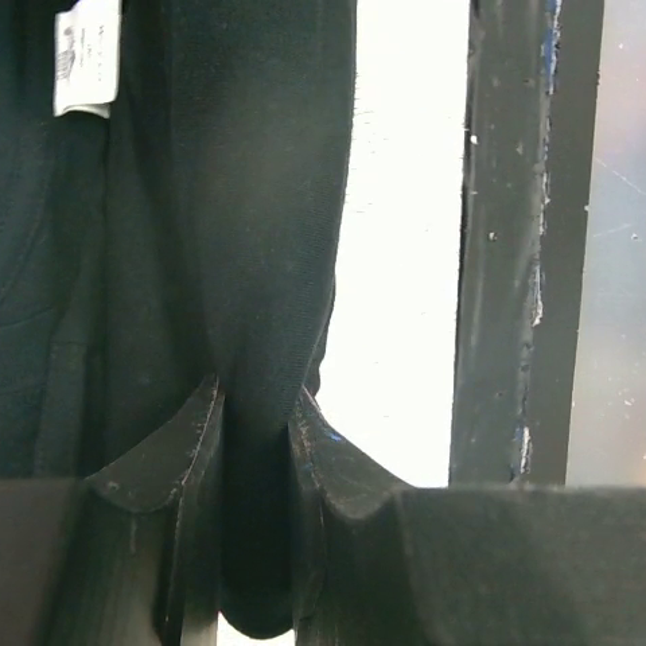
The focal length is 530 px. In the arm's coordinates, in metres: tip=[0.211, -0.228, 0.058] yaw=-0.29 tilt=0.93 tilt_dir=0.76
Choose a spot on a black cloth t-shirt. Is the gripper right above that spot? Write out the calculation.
Black cloth t-shirt: at (84, 263)
Spot straight below the gripper: (185, 367)
Error right in the picture ~ -0.037 m
Error up in the picture ~ 0.036 m
Picture right, in the arm's axes = (cos(yaw), sin(yaw)) = (cos(-0.29), sin(-0.29)) = (0.958, -0.286)
Picture up, in the arm's axes = (-sin(yaw), cos(yaw)) = (0.286, 0.958)
Move = error right * picture right + error up * picture up = -0.037 * (0.958, -0.286) + 0.036 * (0.286, 0.958) = (-0.025, 0.045) m
Goal = tip + move = (0.211, -0.228) + (-0.025, 0.045) = (0.186, -0.183) m
Distance to move = sqrt((-0.025)**2 + 0.045**2) = 0.051 m
Lined up (within 0.02 m)? 0.051 >= 0.02, so no
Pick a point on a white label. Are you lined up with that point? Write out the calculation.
White label: at (89, 27)
Spot straight below the gripper: (185, 367)
Error right in the picture ~ -0.036 m
Error up in the picture ~ 0.099 m
Picture right, in the arm's axes = (cos(yaw), sin(yaw)) = (cos(-0.29), sin(-0.29)) = (0.958, -0.286)
Picture up, in the arm's axes = (-sin(yaw), cos(yaw)) = (0.286, 0.958)
Move = error right * picture right + error up * picture up = -0.036 * (0.958, -0.286) + 0.099 * (0.286, 0.958) = (-0.006, 0.105) m
Goal = tip + move = (0.211, -0.228) + (-0.006, 0.105) = (0.205, -0.123) m
Distance to move = sqrt((-0.006)**2 + 0.105**2) = 0.105 m
Lined up (within 0.02 m)? 0.105 >= 0.02, so no
